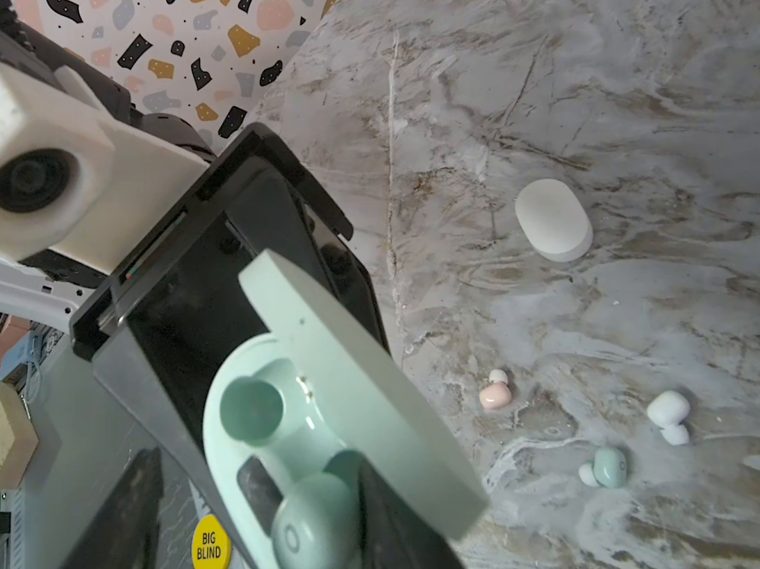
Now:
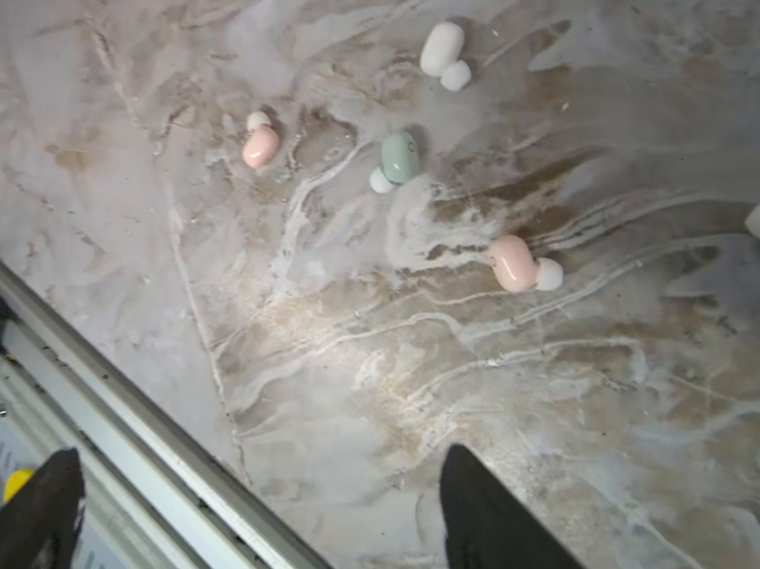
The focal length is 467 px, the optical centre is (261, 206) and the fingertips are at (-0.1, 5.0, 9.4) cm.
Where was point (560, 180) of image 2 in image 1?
[751, 563]
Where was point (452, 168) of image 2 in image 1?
[653, 499]
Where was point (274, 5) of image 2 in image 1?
[537, 303]
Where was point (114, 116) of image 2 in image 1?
[385, 310]
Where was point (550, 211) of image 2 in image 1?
out of view
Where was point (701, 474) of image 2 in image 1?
out of view
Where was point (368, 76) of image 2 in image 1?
[599, 392]
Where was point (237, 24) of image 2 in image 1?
[503, 301]
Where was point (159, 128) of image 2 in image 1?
[416, 336]
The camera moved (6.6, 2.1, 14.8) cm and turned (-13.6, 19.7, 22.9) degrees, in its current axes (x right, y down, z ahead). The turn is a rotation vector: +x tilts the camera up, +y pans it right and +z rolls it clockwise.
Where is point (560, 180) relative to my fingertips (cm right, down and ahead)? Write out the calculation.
Match in image 1: (751, 563)
Lens distortion: small, but non-square pixels can throw off triangulation
Depth by eye ≈ 18.8 cm
Right of the camera = (x − centre x) × depth / focal length = (560 − 261) × 18.8 / 467 = 12.0 cm
Down from the camera = (y − centre y) × depth / focal length = (180 − 206) × 18.8 / 467 = -1.0 cm
From the fingertips = (right, down, depth) − fingertips = (12.0, -1.0, 18.8) − (-0.1, 5.0, 9.4) = (12.1, -6.0, 9.4) cm
Between the fingers? no
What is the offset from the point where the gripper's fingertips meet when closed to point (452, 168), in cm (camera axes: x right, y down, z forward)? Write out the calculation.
Match in image 1: (653, 499)
Lens distortion: small, but non-square pixels can throw off triangulation
Depth by eye ≈ 20.8 cm
Right of the camera = (x − centre x) × depth / focal length = (452 − 261) × 20.8 / 467 = 8.5 cm
Down from the camera = (y − centre y) × depth / focal length = (168 − 206) × 20.8 / 467 = -1.7 cm
From the fingertips = (right, down, depth) − fingertips = (8.5, -1.7, 20.8) − (-0.1, 5.0, 9.4) = (8.6, -6.7, 11.4) cm
Between the fingers? no
